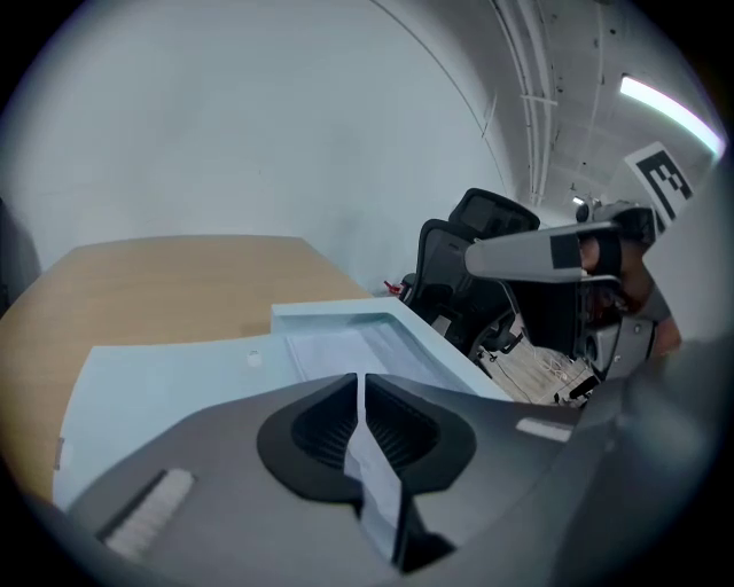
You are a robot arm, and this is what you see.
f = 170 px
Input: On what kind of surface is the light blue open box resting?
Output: The light blue open box is resting on a light brown table with a wood-like finish.
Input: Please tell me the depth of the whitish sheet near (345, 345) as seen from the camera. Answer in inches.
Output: 11.0
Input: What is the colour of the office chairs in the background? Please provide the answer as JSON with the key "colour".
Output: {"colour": "black"}
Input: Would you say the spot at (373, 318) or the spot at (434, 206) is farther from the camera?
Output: spot at (434, 206)
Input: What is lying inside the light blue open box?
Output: White paper
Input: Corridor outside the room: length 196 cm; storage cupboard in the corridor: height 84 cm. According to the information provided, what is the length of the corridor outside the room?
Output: The corridor outside the room is 196 cm long.
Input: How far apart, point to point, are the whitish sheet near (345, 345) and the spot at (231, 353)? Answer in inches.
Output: 6.9
